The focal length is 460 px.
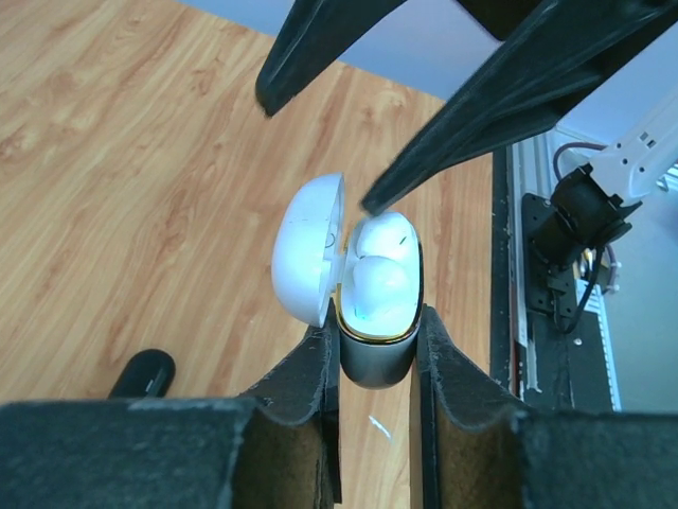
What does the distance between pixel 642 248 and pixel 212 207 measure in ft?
2.03

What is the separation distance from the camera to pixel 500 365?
49.6cm

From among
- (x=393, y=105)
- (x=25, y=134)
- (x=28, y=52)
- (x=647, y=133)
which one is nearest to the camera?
(x=647, y=133)

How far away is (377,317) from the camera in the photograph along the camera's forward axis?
0.365 feet

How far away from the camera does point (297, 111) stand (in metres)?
0.65

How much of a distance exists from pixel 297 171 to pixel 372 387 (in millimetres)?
489

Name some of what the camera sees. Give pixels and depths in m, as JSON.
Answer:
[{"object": "small rounded charging case", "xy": [378, 366], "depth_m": 0.114}]

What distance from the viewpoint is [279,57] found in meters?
0.12

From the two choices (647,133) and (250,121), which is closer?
(647,133)

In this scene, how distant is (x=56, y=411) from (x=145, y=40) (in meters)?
0.73

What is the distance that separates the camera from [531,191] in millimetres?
671

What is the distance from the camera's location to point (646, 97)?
0.71 m

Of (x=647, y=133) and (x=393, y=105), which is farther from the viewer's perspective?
(x=393, y=105)

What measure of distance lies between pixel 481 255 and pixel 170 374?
38.5 centimetres

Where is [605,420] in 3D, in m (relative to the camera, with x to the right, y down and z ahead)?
(0.020, 0.012, 0.032)

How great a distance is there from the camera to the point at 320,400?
0.08 m

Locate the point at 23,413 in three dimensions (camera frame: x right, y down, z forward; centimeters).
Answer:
(-2.4, 1.2, 3.7)

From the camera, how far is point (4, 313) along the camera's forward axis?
419mm
